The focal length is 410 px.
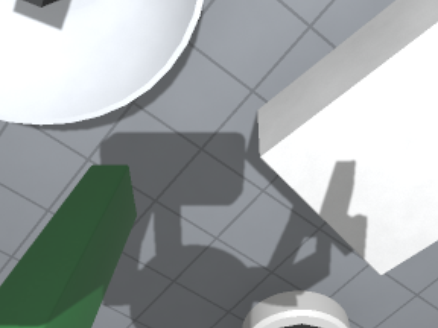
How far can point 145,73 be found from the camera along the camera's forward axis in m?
0.211

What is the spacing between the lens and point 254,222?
1.016ft

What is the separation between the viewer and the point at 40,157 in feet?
0.952

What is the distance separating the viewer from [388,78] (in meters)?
0.182

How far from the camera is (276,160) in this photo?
0.211 metres
